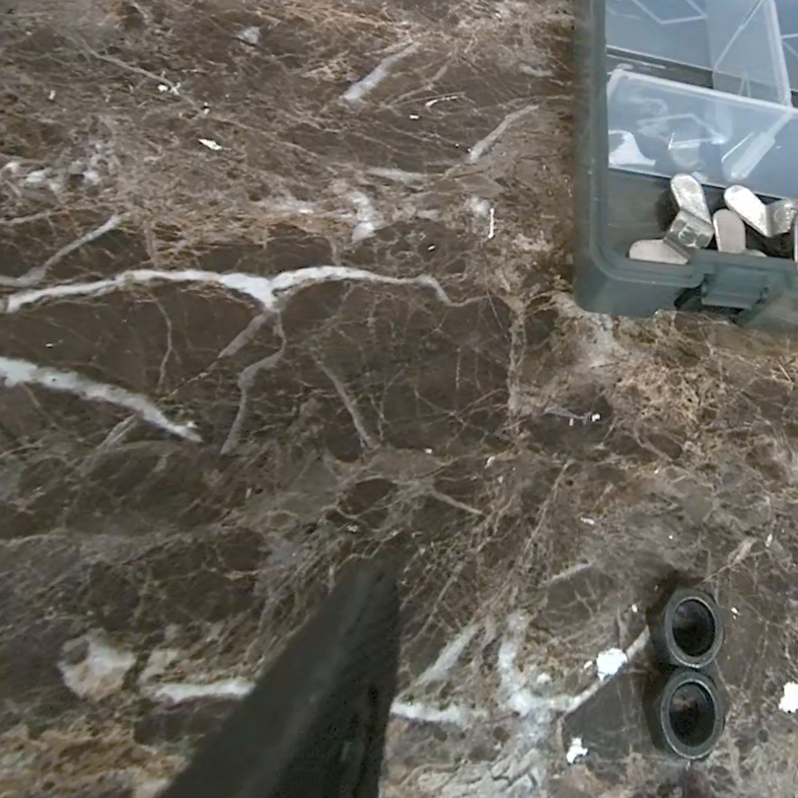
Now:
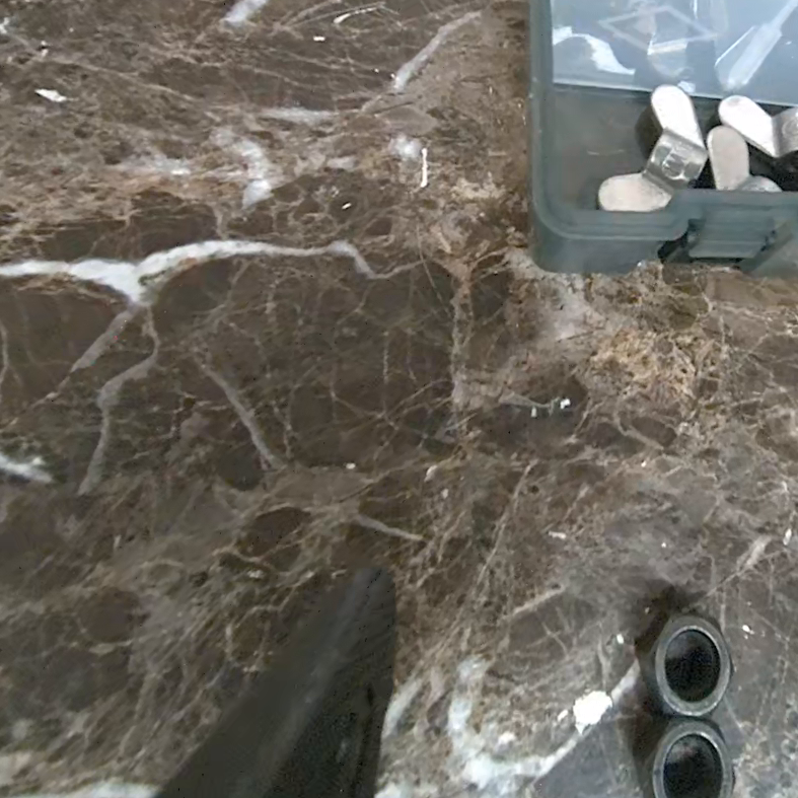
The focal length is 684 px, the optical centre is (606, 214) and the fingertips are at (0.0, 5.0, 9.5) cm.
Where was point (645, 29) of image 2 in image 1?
[668, 130]
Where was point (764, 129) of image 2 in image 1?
[759, 213]
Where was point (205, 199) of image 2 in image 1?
[324, 233]
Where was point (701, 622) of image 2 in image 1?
[701, 596]
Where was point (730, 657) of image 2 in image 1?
[722, 631]
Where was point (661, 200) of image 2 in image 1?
[679, 260]
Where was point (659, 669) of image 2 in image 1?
[667, 630]
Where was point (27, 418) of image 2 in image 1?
[184, 390]
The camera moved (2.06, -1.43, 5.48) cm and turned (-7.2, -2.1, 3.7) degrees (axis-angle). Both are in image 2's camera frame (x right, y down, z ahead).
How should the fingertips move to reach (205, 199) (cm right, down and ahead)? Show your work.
Same point in image 1: (324, 233)
Lens distortion: small
Without the rotation = (324, 233) rotated by (7.2, 2.1, -3.7) degrees = (351, 164)
Parallax in x = 351 − 205 = 146 px
Pixels from centre = 351 − 606 = -255 px
Depth = (focal length × move right − pixels from centre × move ahead) ÷ parallax = (684 × 2.06 − (-255) × 5.48) ÷ 146 = (1409.04 − (-1397.4)) ÷ 146 = 2806.44 ÷ 146 = 19.2 cm
Right of the camera = (x − centre x) × depth ÷ focal length = (205 − 606) × 19.2 ÷ 684 = -11.3 cm
Down from the camera = (y − centre y) × depth ÷ focal length = (199 − 214) × 19.2 ÷ 684 = -0.4 cm
From the fingertips = (right, down, depth) − fingertips = (-11.3, -0.4, 19.2) − (0.0, 5.0, 9.5) = (-11.3, -5.4, 9.7) cm
Would closing now pinch that exact spot? no
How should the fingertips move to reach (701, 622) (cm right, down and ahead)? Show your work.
Same point in image 1: (701, 596)
Lens distortion: small
Without the rotation = (701, 596) rotated by (7.2, 2.1, -3.7) degrees = (741, 485)
Parallax in y = 485 − 622 = -137 px
Pixels from centre = 485 − 214 = 271 px
Depth = (focal length × move down − pixels from centre × move ahead) ÷ parallax = (684 × (-1.43) − 271 × 5.48) ÷ (-137) = (-978.12 − 1485.08) ÷ (-137) = -2463.2 ÷ (-137) = 18.0 cm
Right of the camera ≈ 2.5 cm
Down from the camera ≈ 10.1 cm
From the fingertips = (right, down, depth) − fingertips = (2.5, 10.1, 18.0) − (0.0, 5.0, 9.5) = (2.5, 5.1, 8.5) cm
Would closing now pinch that exact spot? no
